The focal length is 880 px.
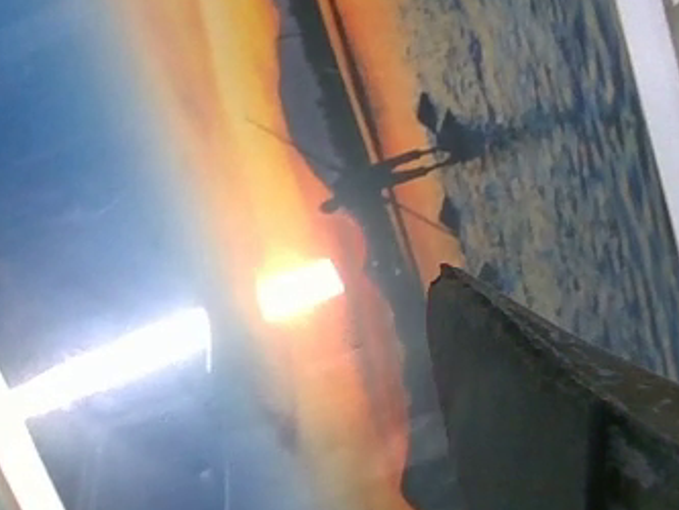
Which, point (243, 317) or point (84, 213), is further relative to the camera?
point (243, 317)

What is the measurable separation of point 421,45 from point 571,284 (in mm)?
114

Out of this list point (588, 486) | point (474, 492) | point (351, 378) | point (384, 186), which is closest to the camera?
point (588, 486)

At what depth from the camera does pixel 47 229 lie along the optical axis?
1.067ft

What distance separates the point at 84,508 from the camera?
366 mm

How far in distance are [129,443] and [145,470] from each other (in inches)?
0.55

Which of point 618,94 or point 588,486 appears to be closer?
point 588,486

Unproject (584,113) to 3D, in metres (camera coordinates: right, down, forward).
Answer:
(0.090, -0.054, 0.342)

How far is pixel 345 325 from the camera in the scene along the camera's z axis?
35.5cm

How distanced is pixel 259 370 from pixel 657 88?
0.186 m

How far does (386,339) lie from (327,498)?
0.075 metres

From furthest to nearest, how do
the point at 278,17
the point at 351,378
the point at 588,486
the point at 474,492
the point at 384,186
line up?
the point at 351,378 > the point at 384,186 > the point at 278,17 > the point at 474,492 > the point at 588,486

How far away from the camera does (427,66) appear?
12.85 inches

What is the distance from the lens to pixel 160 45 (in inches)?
12.16

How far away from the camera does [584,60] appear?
13.19 inches

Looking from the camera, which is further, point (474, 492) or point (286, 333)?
point (286, 333)

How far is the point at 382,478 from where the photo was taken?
1.249 feet

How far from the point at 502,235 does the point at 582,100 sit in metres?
0.058

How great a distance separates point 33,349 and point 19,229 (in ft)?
0.164

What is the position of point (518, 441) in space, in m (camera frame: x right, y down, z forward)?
(0.021, 0.022, 0.111)

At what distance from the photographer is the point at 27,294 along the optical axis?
13.10 inches

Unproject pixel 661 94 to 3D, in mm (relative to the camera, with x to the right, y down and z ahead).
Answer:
(119, -61, 344)

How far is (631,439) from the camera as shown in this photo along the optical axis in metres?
0.083
